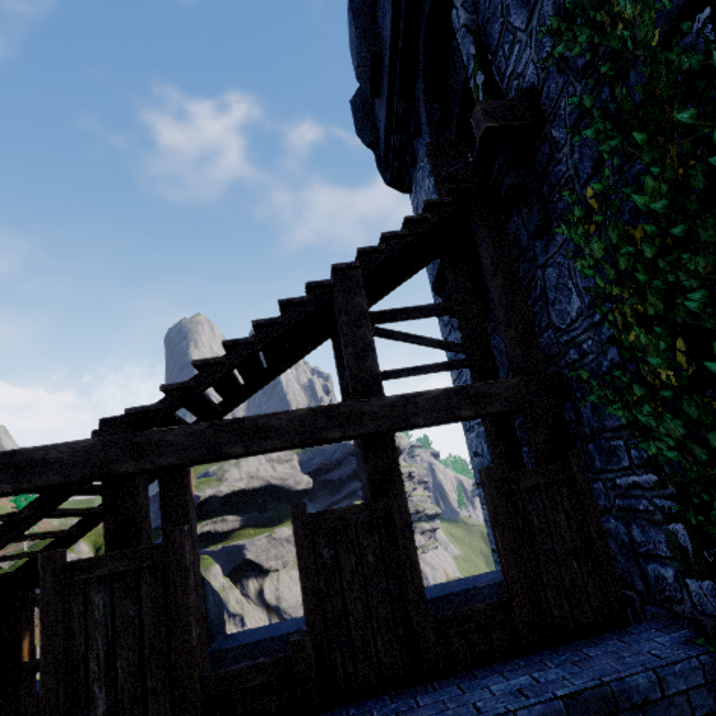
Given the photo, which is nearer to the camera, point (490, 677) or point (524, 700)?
point (524, 700)

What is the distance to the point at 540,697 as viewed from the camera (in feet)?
11.3

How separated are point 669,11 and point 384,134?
32.5 feet

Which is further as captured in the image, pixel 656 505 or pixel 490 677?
pixel 656 505

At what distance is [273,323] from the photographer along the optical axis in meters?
5.57

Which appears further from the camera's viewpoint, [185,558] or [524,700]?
[185,558]

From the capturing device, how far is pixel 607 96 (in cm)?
406

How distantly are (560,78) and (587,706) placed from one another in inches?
217

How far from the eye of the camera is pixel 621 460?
473cm

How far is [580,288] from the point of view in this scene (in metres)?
5.01

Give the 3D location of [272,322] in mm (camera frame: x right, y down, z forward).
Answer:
(-941, -398, 5536)

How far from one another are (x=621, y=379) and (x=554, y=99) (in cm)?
297

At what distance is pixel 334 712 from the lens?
157 inches

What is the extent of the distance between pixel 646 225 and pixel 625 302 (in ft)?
2.23

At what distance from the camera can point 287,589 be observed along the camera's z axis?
71.7m

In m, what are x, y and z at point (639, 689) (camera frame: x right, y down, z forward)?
(2.09, 2.45, 3.40)

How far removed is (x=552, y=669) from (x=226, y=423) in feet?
12.0

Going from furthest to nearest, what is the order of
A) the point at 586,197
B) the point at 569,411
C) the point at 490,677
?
the point at 569,411, the point at 586,197, the point at 490,677

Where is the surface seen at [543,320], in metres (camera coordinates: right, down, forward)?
(2.38, -0.47, 6.03)

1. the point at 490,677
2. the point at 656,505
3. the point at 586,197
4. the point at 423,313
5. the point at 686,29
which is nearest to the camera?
the point at 686,29

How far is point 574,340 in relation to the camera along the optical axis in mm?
5323

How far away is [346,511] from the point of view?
4535mm

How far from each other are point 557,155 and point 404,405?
3129 mm
